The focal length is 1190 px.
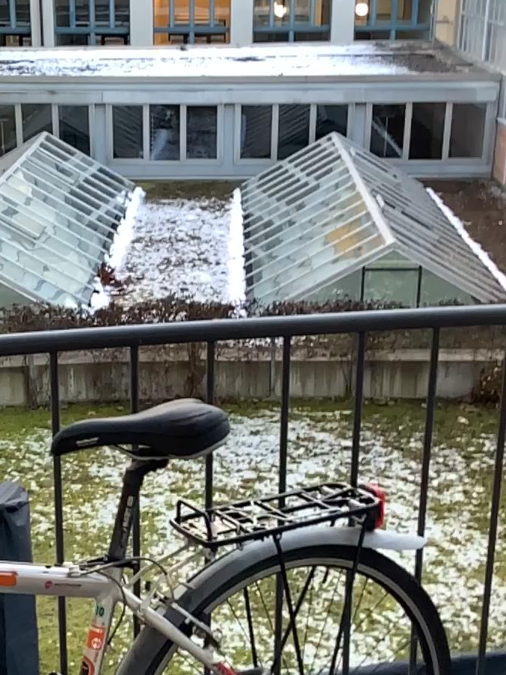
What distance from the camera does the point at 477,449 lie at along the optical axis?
81.8 inches

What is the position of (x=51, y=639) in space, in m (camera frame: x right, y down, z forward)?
(-0.30, 0.45, 1.74)

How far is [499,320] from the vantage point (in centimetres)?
200

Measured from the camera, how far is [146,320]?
185cm

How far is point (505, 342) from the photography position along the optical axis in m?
2.03

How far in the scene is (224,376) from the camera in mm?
1922

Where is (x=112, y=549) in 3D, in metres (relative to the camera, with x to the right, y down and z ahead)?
(-0.21, 0.32, 1.76)

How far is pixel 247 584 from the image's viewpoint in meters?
1.91

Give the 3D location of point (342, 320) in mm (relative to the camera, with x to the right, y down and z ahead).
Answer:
(143, -27, 1924)

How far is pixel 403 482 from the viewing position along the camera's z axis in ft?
6.67

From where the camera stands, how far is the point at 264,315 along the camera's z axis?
1918mm

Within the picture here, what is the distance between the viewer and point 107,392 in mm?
1854
